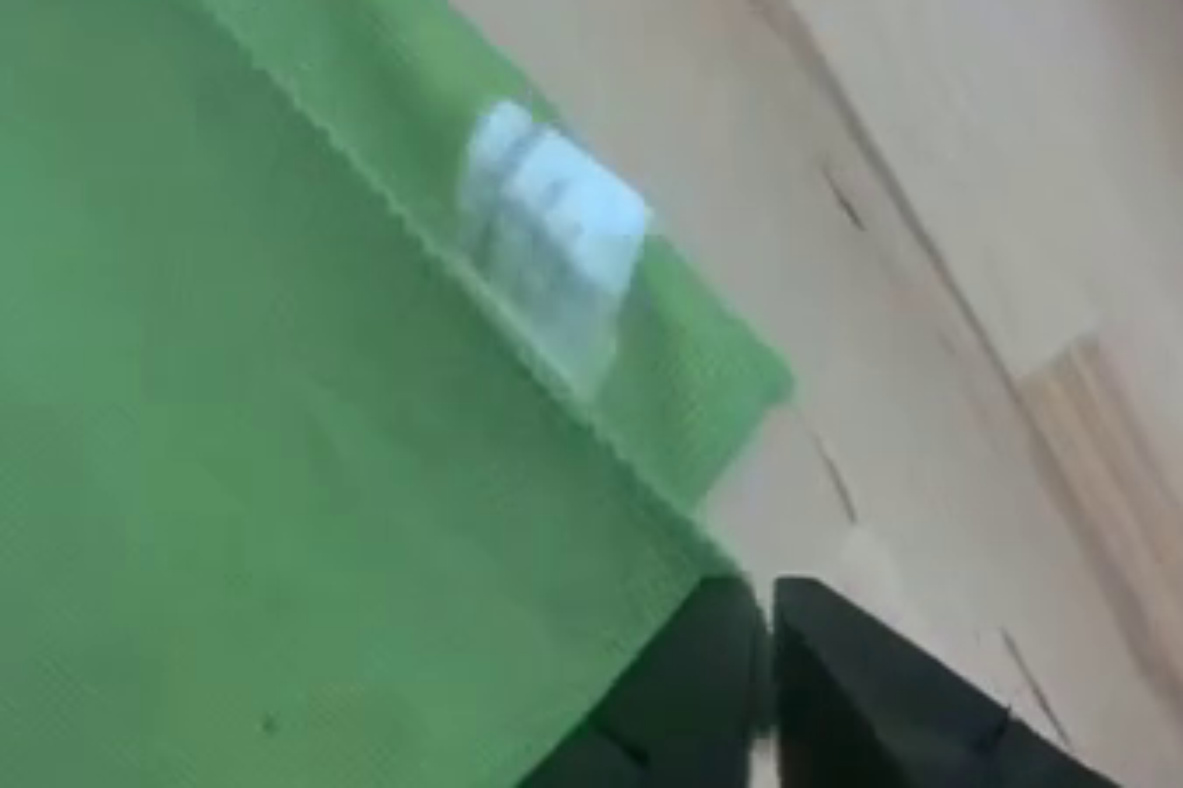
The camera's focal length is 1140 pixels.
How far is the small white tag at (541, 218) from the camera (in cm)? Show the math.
Actual size ≈ 4.4 cm
Endpoints: (470, 133), (622, 316)
Apparent size = sqrt((622 - 470)^2 + (316 - 133)^2) = 238 px
Depth = focal length * actual size / apparent size = 1140 * 4.4 / 238 = 21.1 cm
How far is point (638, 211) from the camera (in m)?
0.221
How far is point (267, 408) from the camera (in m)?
0.196
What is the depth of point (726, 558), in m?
0.215
